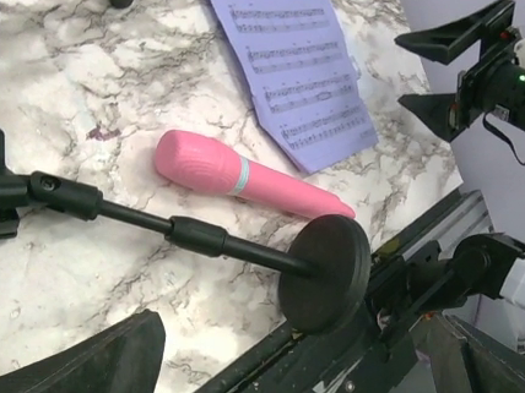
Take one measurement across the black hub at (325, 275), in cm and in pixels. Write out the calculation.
Actual size ≈ 10.4 cm
Endpoints: (308, 332), (343, 217)
Size in the image = √((343 - 308)² + (332 - 217)²) = 120 px
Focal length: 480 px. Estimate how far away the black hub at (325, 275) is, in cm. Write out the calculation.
Distance from the camera = focal length × actual size / size in the image = 480 × 10.4 / 120 = 41.6 cm
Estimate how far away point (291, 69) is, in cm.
53.0
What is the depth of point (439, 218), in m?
0.734
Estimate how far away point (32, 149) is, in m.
0.318
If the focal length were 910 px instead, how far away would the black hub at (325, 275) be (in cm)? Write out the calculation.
Distance from the camera = focal length × actual size / size in the image = 910 × 10.4 / 120 = 78.9 cm
